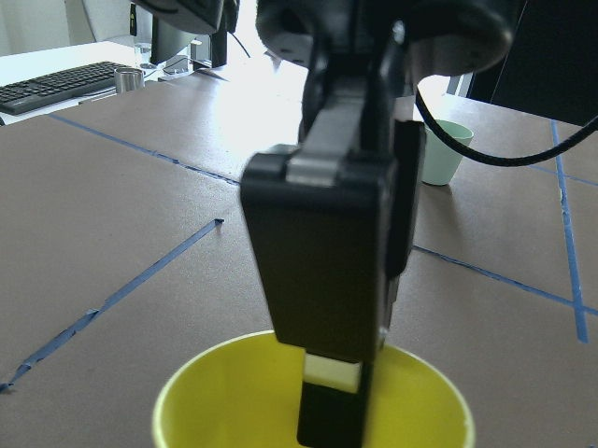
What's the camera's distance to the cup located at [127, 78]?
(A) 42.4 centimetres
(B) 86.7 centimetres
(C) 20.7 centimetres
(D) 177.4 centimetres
B
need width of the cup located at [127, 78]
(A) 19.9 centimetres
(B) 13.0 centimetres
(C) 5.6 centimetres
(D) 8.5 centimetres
C
